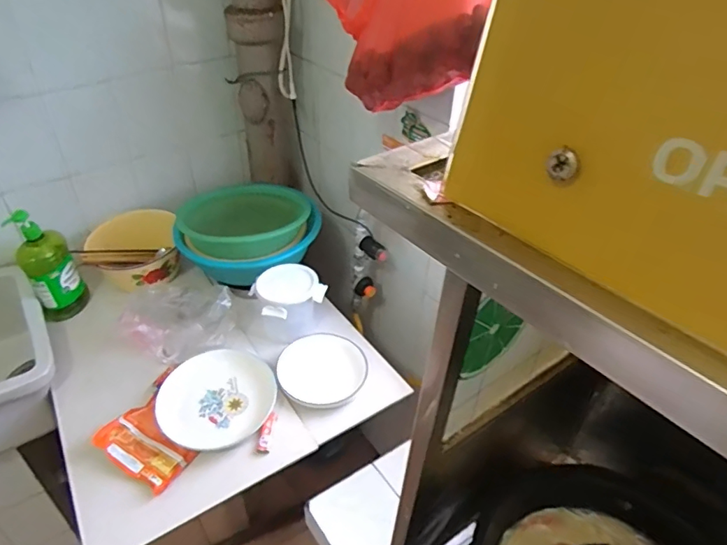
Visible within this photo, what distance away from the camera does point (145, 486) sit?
799 millimetres

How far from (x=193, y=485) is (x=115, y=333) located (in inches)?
14.71

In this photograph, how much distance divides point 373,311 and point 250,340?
390 mm

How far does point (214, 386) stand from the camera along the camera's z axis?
950 mm

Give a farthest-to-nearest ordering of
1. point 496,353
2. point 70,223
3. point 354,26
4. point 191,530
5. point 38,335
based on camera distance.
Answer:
point 191,530, point 70,223, point 38,335, point 354,26, point 496,353

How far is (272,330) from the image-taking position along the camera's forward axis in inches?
41.13

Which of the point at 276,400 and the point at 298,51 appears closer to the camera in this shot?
the point at 276,400

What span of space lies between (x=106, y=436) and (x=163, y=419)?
0.098m

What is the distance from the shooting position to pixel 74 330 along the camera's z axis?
1.075 metres

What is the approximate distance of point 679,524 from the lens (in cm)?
68.0

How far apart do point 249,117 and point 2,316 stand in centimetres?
74.9

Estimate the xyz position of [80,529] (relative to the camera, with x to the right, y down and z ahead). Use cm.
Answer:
(-43.8, 39.7, 73.9)

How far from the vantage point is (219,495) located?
0.797 m

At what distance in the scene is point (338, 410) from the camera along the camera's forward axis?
0.934 m

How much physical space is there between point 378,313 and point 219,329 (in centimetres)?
46.3

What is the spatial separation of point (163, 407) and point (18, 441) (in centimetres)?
36.4

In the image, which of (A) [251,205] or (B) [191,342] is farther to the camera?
(A) [251,205]

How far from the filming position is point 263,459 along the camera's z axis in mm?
849

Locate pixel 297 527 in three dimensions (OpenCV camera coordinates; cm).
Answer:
(-18.8, 70.7, 138.7)

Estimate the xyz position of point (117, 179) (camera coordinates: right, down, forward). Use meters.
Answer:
(-0.623, -0.233, 1.209)

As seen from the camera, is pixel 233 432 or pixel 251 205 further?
pixel 251 205

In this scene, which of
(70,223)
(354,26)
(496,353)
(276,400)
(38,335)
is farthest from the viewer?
(70,223)

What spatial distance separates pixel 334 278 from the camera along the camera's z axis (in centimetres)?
138.6
